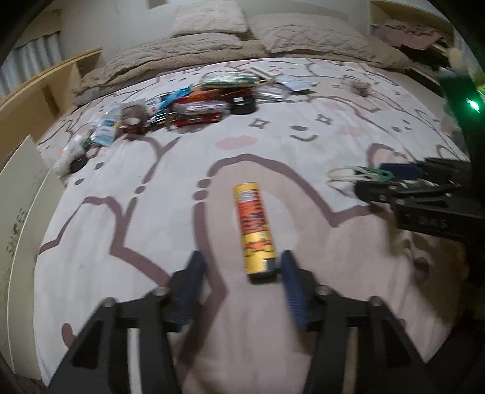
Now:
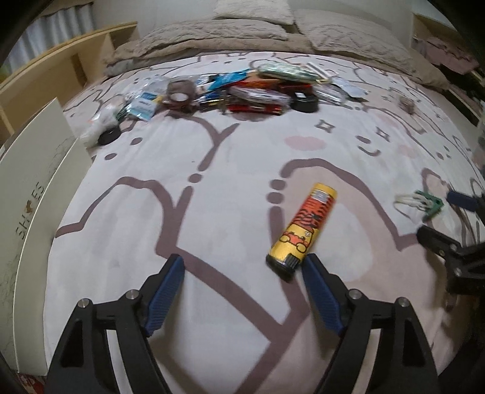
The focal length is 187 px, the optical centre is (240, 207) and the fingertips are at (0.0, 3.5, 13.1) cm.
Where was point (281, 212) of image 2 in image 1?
[205, 206]
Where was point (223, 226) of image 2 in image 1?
[157, 225]
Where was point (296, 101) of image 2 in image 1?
[234, 106]
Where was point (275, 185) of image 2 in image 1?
[201, 184]
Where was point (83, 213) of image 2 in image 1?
[59, 231]
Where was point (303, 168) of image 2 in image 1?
[229, 166]
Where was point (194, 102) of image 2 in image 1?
[146, 123]
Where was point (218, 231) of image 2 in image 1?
[153, 229]
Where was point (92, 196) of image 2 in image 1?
[65, 216]
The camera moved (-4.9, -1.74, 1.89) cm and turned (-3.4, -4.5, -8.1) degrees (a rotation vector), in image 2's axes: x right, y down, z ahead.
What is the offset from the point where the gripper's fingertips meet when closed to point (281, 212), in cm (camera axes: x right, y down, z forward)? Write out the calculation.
In image 1: (205, 206)
Lens distortion: small
Corrected for the turn = (205, 206) rotated by (3.4, 4.5, 8.1) degrees = (221, 191)
Disparity in x = 221 - 281 = -60 px
Pixels from centre = 221 - 240 = -19 px
Depth = (focal length * move right - pixels from centre * move ahead) / disparity = (187 * (-4.9) - (-19) * 1.89) / (-60) = (-916.3 - (-35.91)) / (-60) = -880.39 / (-60) = 14.7 cm
Right of the camera = (x - centre x) * depth / focal length = (281 - 240) * 14.7 / 187 = 3.2 cm
Down from the camera = (y - centre y) * depth / focal length = (212 - 207) * 14.7 / 187 = 0.4 cm
Offset = (right, down, depth) - fingertips = (3.2, 0.4, 14.7) - (0.0, 3.5, 13.1) = (3.2, -3.1, 1.6) cm
Would closing now pinch that exact spot? no
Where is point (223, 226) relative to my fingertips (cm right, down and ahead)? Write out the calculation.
In image 1: (157, 225)
Lens distortion: too large to triangulate
Depth ≈ 13.9 cm
Right of the camera = (x - centre x) * depth / focal length = (223 - 240) * 13.9 / 187 = -1.3 cm
Down from the camera = (y - centre y) * depth / focal length = (226 - 207) * 13.9 / 187 = 1.4 cm
Offset = (right, down, depth) - fingertips = (-1.3, 1.4, 13.9) - (0.0, 3.5, 13.1) = (-1.3, -2.1, 0.8) cm
Would closing now pinch that exact spot? maybe
